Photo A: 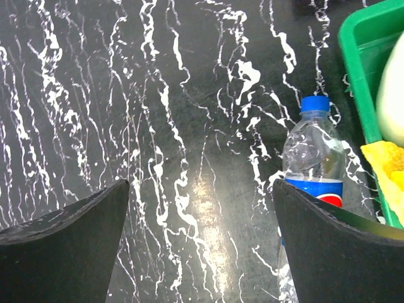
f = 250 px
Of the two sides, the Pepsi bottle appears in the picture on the right.
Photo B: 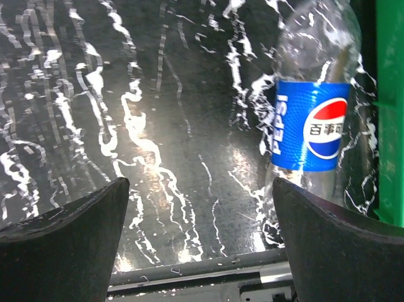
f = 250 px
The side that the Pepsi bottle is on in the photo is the right.
